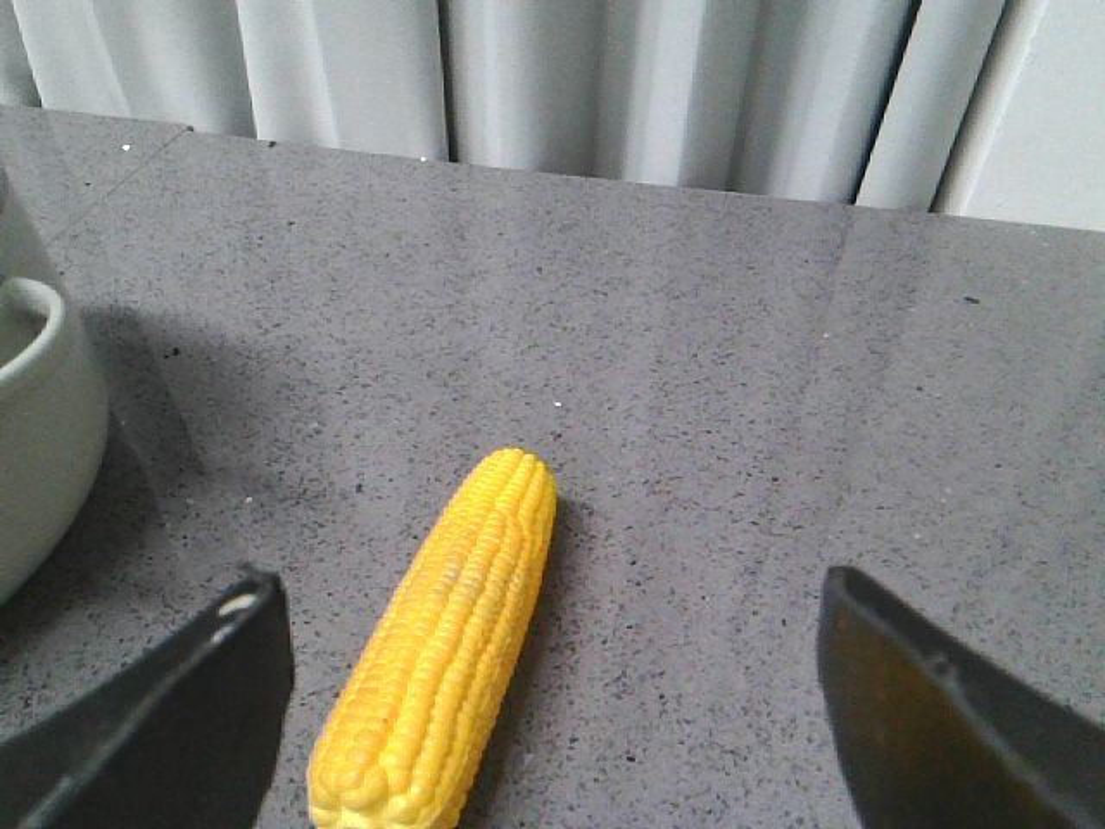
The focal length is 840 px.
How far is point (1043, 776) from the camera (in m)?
0.07
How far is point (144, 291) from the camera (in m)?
0.49
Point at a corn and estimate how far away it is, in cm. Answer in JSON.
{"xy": [401, 743], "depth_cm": 24.3}
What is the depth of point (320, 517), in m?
0.37
